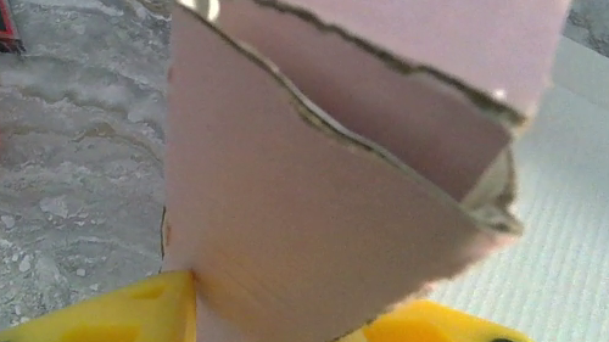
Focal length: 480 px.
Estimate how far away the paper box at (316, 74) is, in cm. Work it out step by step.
Real size ≈ 3.3 cm
Endpoints: (170, 32), (518, 132)
Size in pixels = √((518 − 170)² + (132 − 32)²) = 362 px
Distance from the camera = focal length × real size ÷ size in pixels = 480 × 3.3 ÷ 362 = 4.4 cm
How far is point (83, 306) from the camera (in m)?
0.074
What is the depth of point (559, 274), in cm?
17.3
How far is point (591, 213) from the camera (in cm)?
19.0
